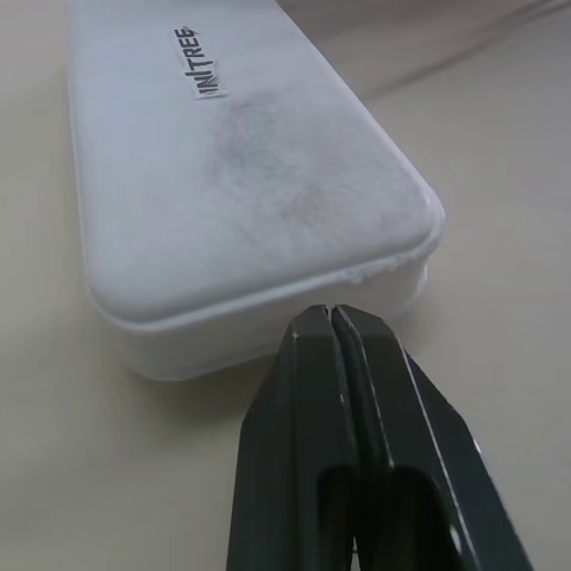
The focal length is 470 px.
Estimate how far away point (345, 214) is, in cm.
10.0
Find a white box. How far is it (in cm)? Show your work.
Pixel: (248, 195)
Opposite edges: (79, 194), (411, 164)
Span in pixels = sqrt((411 - 79)^2 + (194 - 164)^2) = 333 px
True span: about 7.9 cm
Depth = focal length * true span / span in pixels = 470 * 7.9 / 333 = 11.2 cm
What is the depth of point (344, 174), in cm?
10.7
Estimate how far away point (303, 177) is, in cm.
10.7
